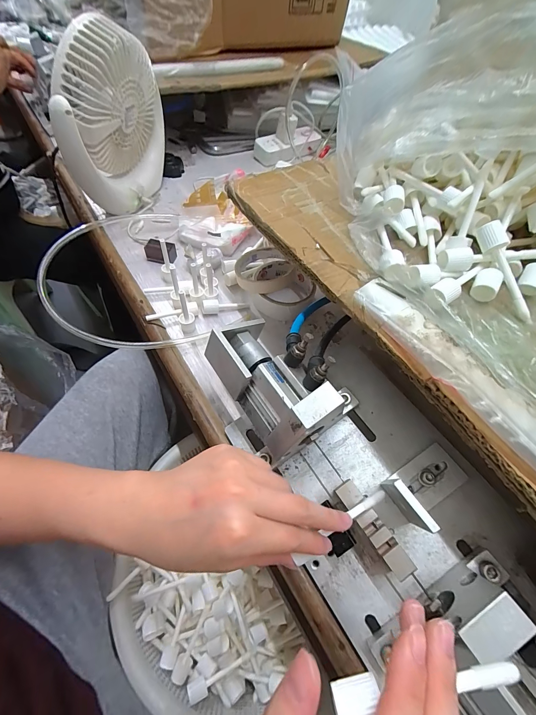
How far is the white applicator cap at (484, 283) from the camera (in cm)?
24.3
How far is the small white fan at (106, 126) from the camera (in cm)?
43.8
